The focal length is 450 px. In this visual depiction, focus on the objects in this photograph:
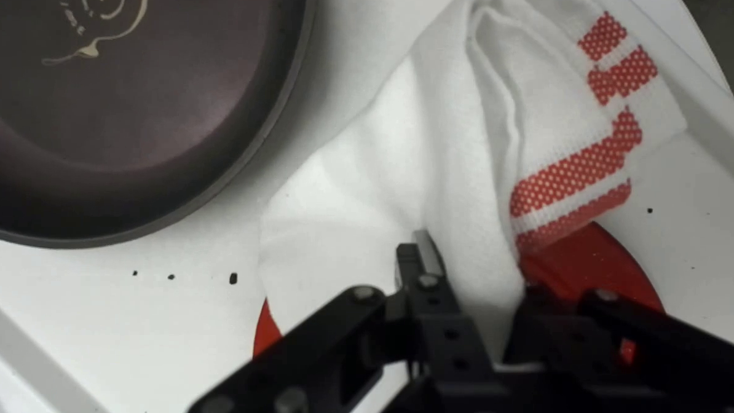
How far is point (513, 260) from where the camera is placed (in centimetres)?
13.2

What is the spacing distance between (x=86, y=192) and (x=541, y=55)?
296mm

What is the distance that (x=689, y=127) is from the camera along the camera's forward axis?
0.881ft

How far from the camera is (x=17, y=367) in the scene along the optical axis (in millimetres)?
315

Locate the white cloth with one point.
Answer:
(353, 199)

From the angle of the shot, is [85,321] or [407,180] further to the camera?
[85,321]

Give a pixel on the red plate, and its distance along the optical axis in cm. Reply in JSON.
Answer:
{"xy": [592, 267], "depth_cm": 26.7}

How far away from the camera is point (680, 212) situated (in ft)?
0.90

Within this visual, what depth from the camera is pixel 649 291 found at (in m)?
0.26

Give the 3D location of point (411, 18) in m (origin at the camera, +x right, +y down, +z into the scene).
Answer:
(0.027, -0.116, 0.279)

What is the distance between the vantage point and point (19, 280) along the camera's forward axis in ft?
1.09

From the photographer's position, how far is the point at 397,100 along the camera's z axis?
0.505 ft

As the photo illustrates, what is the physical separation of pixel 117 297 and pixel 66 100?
0.14 meters

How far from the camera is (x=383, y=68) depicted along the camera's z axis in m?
0.28

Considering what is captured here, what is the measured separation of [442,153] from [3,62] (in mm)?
323

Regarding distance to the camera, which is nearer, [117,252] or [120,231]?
[120,231]

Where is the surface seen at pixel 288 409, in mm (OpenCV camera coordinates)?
(-15, 38, 83)

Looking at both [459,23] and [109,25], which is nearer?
[459,23]

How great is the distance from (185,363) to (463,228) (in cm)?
27.0
